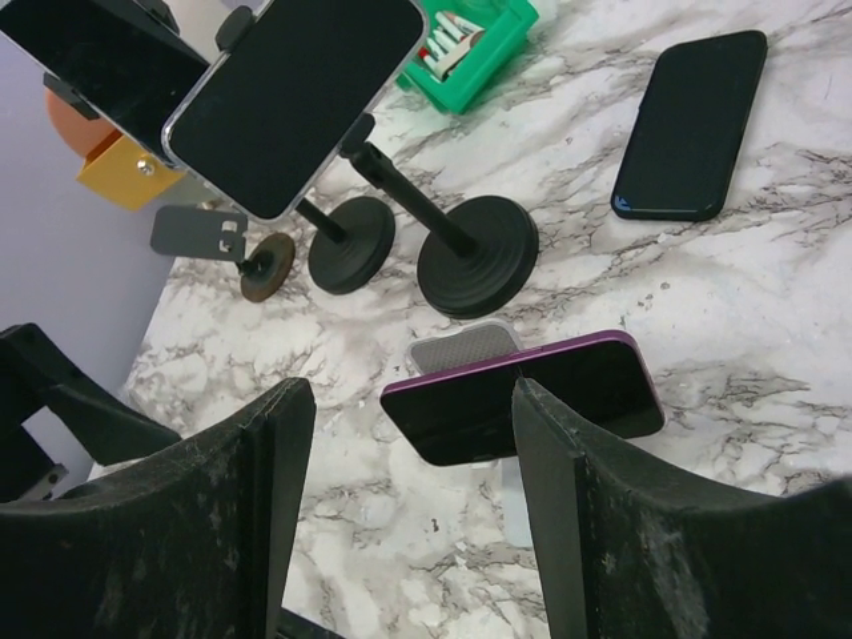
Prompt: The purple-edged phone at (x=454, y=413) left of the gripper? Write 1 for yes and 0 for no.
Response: 0

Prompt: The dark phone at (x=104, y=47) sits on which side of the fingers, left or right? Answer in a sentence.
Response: It's left for the dark phone at (x=104, y=47).

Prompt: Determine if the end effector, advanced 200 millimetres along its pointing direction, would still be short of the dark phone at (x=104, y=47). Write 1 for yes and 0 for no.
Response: 1

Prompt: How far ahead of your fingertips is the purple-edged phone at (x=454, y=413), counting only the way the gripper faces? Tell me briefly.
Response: 70 millimetres.

